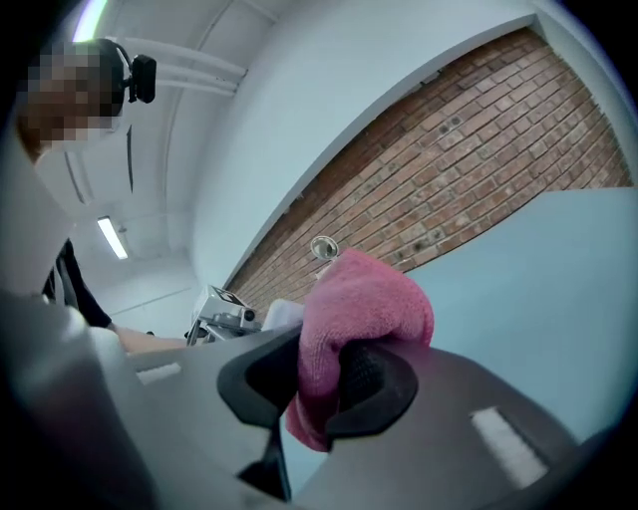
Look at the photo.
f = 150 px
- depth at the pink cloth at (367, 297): 85 mm
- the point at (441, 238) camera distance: 529 mm
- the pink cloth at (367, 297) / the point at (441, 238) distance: 651 mm
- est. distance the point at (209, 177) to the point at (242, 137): 876 mm
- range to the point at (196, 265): 2794 mm
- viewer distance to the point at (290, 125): 678 mm
